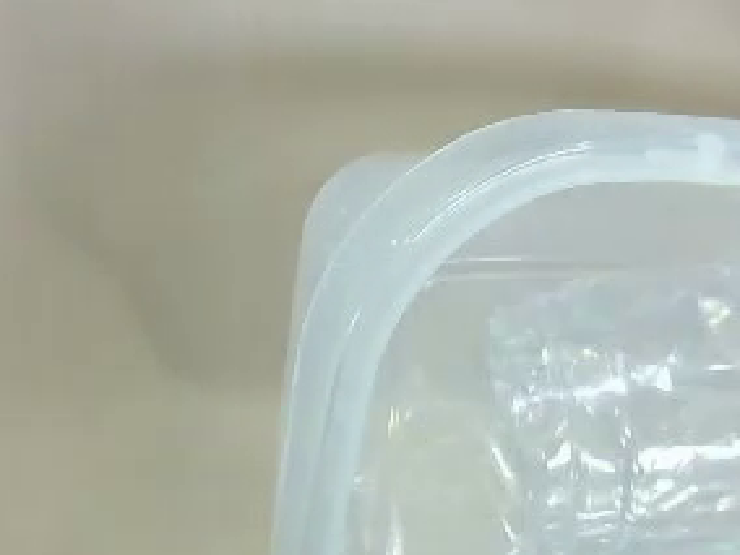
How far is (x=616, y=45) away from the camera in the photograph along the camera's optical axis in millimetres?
335

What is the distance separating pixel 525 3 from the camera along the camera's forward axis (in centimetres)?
32.0

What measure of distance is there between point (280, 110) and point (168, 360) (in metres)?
0.091

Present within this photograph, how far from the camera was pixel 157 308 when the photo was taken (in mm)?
306

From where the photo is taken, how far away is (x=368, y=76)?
1.015ft

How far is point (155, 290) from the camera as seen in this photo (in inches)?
11.97

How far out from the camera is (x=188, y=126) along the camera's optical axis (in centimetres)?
29.5

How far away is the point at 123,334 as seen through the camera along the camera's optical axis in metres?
0.304

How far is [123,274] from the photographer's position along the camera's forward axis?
0.299 m

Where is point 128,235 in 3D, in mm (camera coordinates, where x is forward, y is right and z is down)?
(297, -77, -14)

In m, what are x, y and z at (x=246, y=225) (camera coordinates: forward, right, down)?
(0.308, -0.040, -0.017)

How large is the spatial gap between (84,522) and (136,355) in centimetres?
6.5

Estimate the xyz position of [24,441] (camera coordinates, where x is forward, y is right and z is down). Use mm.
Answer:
(301, -117, 54)

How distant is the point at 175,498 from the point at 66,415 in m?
0.051

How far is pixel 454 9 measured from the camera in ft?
1.026

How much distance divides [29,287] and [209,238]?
0.061 metres
